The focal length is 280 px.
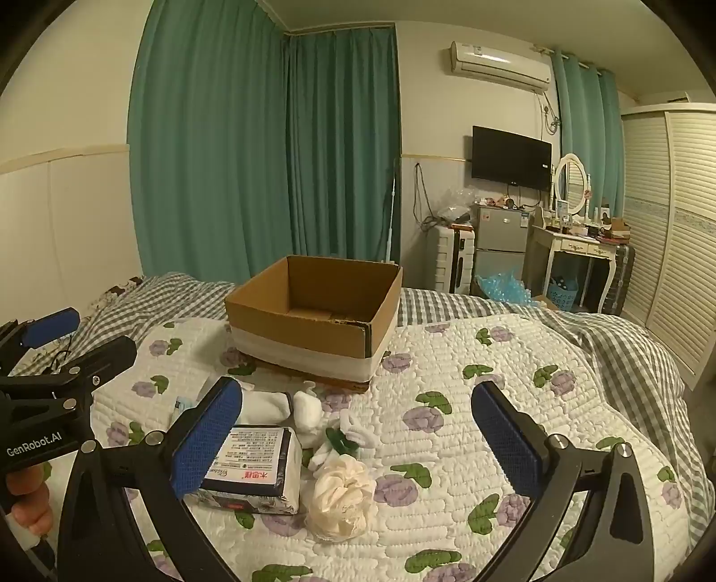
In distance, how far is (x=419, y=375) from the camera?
0.379 metres

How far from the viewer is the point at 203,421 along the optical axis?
0.072 meters

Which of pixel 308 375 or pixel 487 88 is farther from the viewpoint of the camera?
pixel 487 88

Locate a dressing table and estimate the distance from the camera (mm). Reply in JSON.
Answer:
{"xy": [577, 251], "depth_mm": 1557}

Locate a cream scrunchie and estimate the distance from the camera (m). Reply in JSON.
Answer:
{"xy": [343, 499], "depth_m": 0.184}

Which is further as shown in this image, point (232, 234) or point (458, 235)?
point (458, 235)

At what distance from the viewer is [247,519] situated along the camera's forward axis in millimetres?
185

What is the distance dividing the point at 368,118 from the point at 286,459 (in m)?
2.338

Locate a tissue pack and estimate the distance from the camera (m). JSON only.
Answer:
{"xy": [251, 470], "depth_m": 0.195}

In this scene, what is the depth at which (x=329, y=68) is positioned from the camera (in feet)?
5.632

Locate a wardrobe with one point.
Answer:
(671, 224)

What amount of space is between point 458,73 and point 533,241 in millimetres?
1506

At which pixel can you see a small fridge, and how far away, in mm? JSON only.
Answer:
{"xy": [499, 233], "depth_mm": 1681}

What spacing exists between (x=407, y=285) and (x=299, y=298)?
1.877m

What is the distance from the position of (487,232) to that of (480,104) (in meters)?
1.115

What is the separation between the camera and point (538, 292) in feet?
6.046

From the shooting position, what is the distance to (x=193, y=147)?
0.965m

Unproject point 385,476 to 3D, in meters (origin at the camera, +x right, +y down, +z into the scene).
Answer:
(0.029, 0.184, 0.246)

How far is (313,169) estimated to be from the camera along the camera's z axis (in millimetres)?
2089

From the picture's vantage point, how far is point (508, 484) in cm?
21.1

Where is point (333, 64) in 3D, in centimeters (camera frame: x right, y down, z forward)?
(-20.6, -200.0, 169.3)
